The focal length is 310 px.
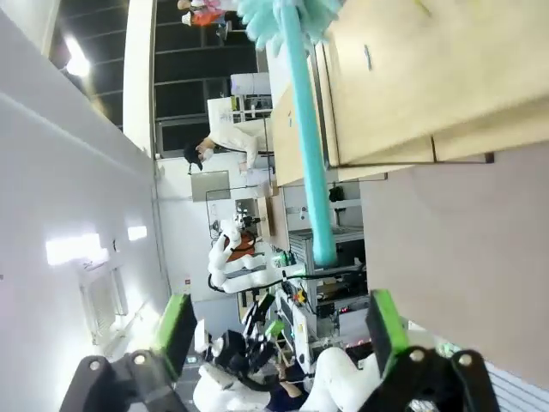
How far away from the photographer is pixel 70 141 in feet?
7.768

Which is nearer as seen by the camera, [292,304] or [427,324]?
[427,324]

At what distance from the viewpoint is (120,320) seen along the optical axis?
10.344ft

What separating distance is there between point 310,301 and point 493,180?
2.011 meters

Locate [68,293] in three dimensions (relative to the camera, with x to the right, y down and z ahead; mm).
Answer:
(-1665, 654, 2068)

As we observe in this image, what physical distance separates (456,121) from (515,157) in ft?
1.245

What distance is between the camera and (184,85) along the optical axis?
5532mm

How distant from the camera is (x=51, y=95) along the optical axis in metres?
1.902

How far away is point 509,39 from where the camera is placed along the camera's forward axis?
0.432 feet

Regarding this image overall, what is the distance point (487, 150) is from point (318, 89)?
25.8cm

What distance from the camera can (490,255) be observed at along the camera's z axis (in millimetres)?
523

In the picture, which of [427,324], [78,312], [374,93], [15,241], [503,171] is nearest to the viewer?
[374,93]

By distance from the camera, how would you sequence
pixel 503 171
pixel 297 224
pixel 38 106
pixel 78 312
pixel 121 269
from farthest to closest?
1. pixel 121 269
2. pixel 297 224
3. pixel 78 312
4. pixel 38 106
5. pixel 503 171

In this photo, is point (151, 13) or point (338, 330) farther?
point (151, 13)

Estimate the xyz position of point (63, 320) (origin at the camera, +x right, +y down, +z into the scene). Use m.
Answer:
(-1.625, 0.831, 1.914)

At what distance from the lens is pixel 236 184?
6180 millimetres

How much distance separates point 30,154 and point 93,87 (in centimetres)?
397.3

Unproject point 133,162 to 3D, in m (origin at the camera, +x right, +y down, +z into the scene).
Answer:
(-2.170, -0.780, 4.419)

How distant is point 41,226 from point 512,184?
8.349ft

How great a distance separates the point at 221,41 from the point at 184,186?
3.017 metres

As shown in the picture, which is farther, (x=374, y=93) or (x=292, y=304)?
(x=292, y=304)

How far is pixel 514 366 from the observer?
435 millimetres

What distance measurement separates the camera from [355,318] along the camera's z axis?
2.606 meters
